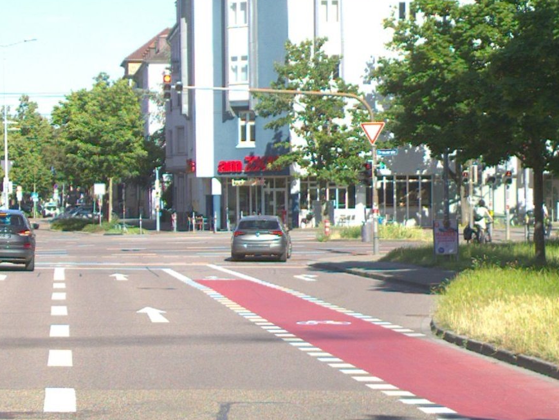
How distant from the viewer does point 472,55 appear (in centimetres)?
5230

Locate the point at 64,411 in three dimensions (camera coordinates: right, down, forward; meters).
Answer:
(-1.67, 1.55, 17.01)

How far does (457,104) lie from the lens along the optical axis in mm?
53655

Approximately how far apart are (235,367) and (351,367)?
1.20m

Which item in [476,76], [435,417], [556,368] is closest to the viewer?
[435,417]

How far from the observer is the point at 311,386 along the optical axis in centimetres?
1995

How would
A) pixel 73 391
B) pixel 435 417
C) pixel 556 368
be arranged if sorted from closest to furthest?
pixel 435 417 → pixel 73 391 → pixel 556 368

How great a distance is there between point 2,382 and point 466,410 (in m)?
4.58

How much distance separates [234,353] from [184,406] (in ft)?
23.4

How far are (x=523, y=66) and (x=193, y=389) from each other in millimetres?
25744

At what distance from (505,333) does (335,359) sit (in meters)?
2.77

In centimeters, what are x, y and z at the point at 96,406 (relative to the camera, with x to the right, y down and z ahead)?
(-147, 156, 1766)

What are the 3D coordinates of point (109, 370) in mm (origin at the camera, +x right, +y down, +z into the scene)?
(-1667, 1566, 21616)

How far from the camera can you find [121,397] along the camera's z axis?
60.1 feet

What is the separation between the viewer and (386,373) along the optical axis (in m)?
21.8

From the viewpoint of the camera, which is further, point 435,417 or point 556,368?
point 556,368

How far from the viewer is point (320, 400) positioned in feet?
60.1

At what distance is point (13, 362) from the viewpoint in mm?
22404

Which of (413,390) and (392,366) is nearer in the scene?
(413,390)

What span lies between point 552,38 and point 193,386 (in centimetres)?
2522

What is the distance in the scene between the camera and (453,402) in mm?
18217

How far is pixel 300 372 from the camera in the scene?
2196 centimetres

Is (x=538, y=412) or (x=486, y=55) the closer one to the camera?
(x=538, y=412)
